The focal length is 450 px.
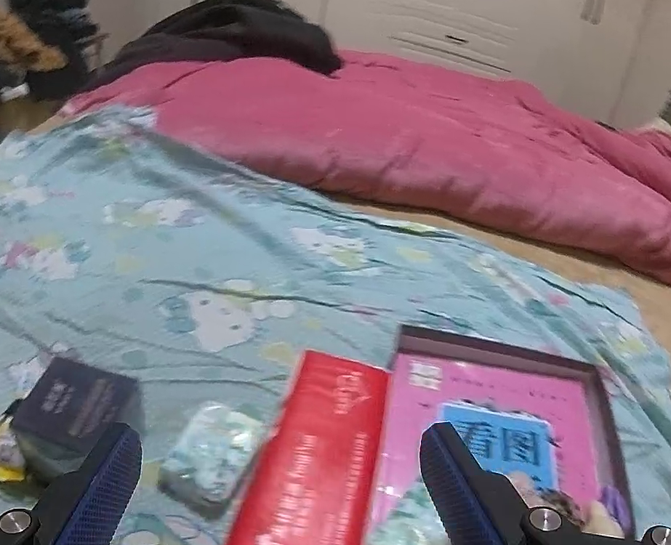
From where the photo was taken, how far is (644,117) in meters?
2.227

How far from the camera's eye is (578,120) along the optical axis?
51.83 inches

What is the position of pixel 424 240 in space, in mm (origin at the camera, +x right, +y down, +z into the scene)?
(119, -43, 588)

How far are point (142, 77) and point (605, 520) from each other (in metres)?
1.018

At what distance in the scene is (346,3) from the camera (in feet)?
7.435

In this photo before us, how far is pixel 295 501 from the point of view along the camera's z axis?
21.9cm

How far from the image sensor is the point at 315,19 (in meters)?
2.331

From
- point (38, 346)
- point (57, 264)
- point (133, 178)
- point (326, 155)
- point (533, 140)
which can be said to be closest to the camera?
point (38, 346)

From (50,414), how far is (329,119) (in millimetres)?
596

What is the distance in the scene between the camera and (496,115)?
1.210 meters

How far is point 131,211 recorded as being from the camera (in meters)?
0.519

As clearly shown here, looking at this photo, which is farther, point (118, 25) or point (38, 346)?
point (118, 25)

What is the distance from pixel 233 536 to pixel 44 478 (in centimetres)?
16.2

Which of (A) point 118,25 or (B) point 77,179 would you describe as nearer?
(B) point 77,179

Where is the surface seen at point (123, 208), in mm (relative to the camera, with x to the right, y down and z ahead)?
(-265, -85, 520)

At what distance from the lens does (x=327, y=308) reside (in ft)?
1.536

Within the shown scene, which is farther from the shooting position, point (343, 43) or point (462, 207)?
point (343, 43)

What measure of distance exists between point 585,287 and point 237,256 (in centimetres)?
51.2

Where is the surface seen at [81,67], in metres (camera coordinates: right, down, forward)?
(-1.007, -0.874, 1.498)

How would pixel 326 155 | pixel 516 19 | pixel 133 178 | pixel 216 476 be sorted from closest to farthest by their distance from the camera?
pixel 216 476
pixel 133 178
pixel 326 155
pixel 516 19

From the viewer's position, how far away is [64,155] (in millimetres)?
573

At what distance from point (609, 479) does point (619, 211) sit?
1.740 feet

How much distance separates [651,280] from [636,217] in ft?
0.438
